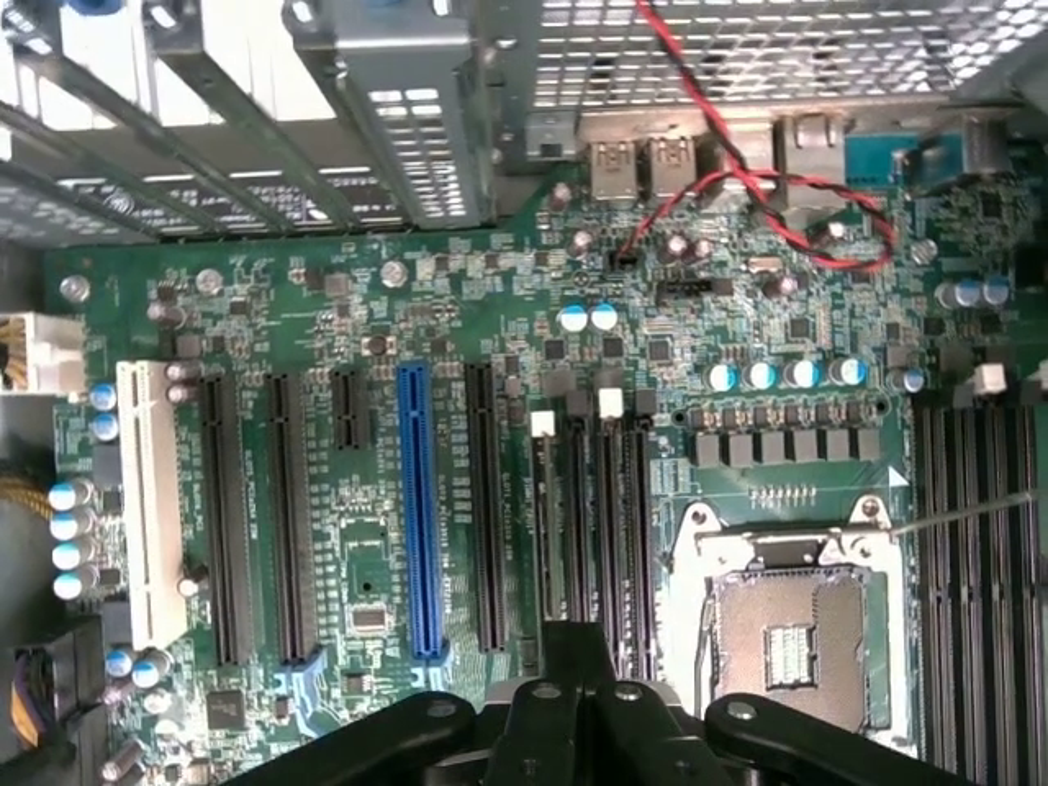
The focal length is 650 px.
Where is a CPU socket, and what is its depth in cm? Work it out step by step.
Position in the image: (795, 629)
Opposite edges: (660, 620), (904, 620)
Size in pixels = 904 − 660 = 244 px
Actual size ≈ 8.1 cm
Depth = focal length × actual size ÷ size in pixels = 650 × 8.1 ÷ 244 = 21.6 cm
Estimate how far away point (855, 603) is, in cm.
20.8
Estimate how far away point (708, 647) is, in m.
0.207
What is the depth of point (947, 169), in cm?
19.0
